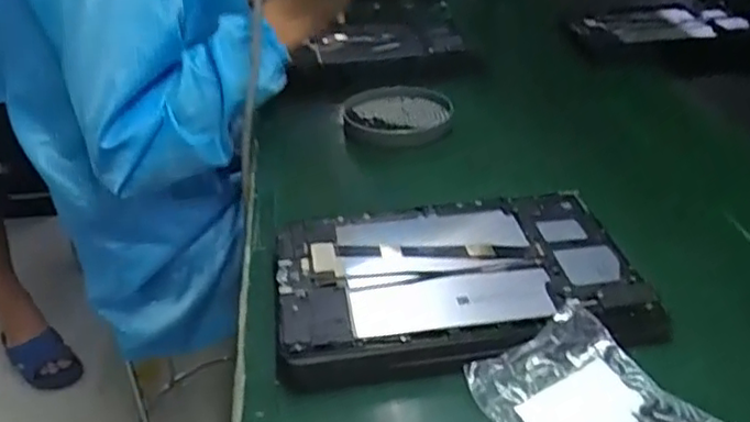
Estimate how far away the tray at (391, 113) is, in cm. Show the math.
Edge pixels: (341, 116), (453, 116)
True size ≈ 12.0 cm
Apparent size = 453 - 341 = 112 px
Focal length ≈ 710 px
Distance = focal length × true size / apparent size = 710 × 12.0 / 112 = 76.1 cm
